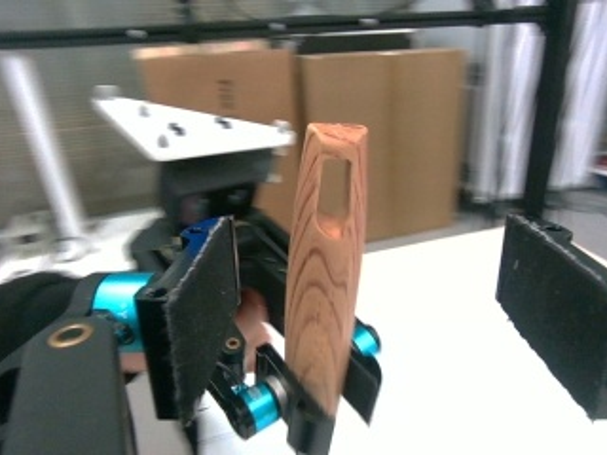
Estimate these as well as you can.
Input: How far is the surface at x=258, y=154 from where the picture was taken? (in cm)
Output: I'd estimate 19 cm.
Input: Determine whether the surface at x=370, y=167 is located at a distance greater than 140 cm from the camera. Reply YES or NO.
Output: YES.
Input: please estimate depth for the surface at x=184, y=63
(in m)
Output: The surface at x=184, y=63 sits about 1.68 m away.
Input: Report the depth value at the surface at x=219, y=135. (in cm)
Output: Close to 18 cm.
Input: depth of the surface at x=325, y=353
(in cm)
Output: Maybe 13 cm.
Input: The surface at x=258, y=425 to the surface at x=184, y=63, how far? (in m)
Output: It comes to 1.77 m.
